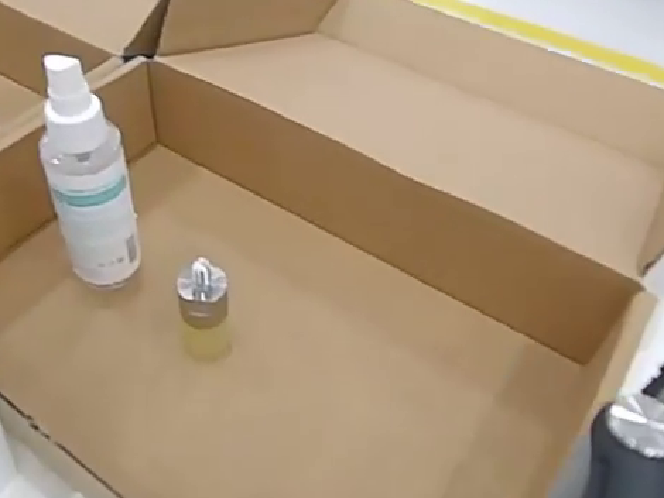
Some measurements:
Where is the brass fitting located with respect to the camera? Answer as x, y, z in millimeters, with axes x right, y down, z forward.
-48, 44, 343

Give the spray bottle's coordinates in the camera frame, in millimeters, with axes x right, y down, z forward.
-106, -21, 335

